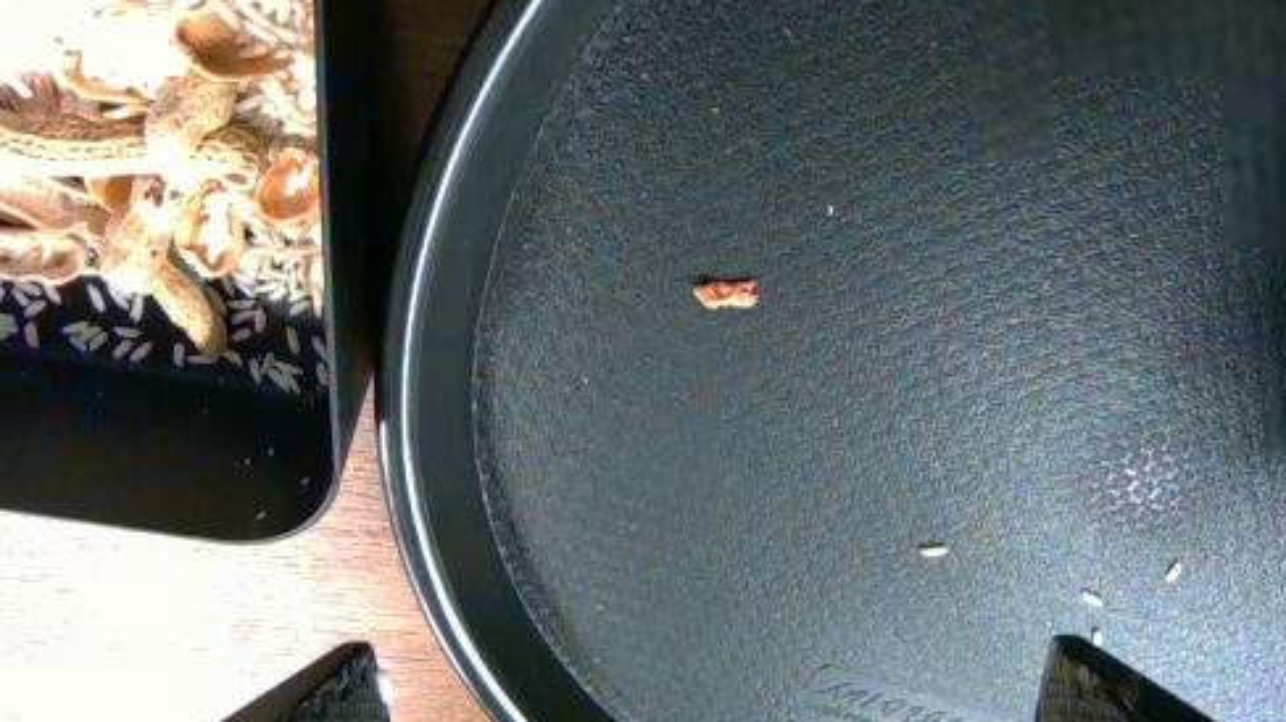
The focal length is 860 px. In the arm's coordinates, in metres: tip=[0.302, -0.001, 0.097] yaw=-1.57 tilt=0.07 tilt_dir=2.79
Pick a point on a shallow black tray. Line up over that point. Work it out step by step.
Shallow black tray: pixel (151, 446)
Spot straight below the gripper: (727, 303)
Error right in the image ≈ -0.122 m
Error up in the image ≈ -0.026 m
Image right, in the arm's axes = (cos(yaw), sin(yaw)) = (cos(-1.57), sin(-1.57)) = (0.001, -1.000)
Image up, in the arm's axes = (-sin(yaw), cos(yaw)) = (1.000, 0.001)
Move = error right × image right + error up × image up = -0.122 × (0.001, -1.000) + (-0.026) × (1.000, 0.001) = (-0.026, 0.122) m
New position = tip + move = (0.302, -0.001) + (-0.026, 0.122) = (0.276, 0.121) m
Length of the move = √((-0.026)² + 0.122²) = 0.125 m
Lined up to begin with (within 0.02 m)? 0.125 ≥ 0.02, so no
